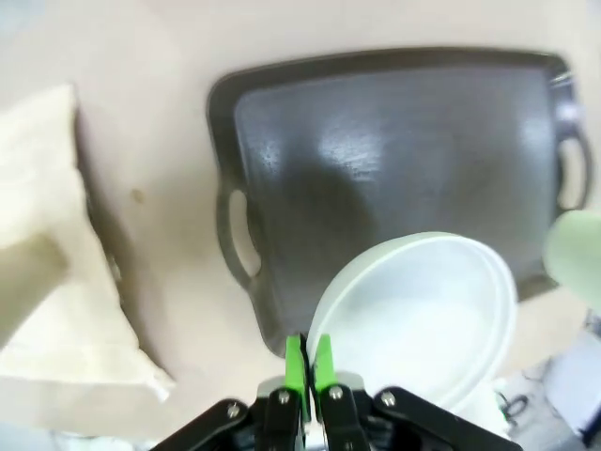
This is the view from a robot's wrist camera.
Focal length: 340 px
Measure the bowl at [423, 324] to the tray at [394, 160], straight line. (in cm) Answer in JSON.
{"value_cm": 18.0}
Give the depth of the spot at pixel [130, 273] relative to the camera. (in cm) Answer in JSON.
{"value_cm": 33.3}
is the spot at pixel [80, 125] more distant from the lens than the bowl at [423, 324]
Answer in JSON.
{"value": true}
